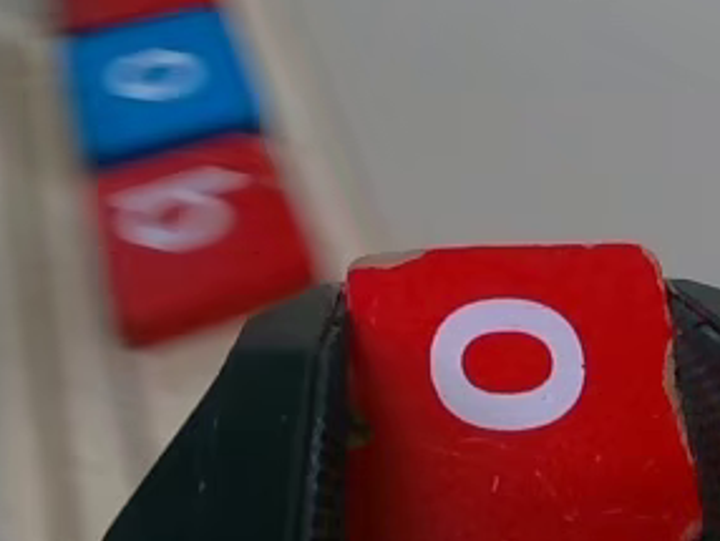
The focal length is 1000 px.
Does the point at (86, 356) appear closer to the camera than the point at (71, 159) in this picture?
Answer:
Yes.
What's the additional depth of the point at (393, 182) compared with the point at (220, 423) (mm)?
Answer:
97
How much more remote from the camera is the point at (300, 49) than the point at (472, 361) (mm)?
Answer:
103
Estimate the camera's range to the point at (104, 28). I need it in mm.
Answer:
182
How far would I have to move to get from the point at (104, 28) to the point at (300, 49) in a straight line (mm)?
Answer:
37
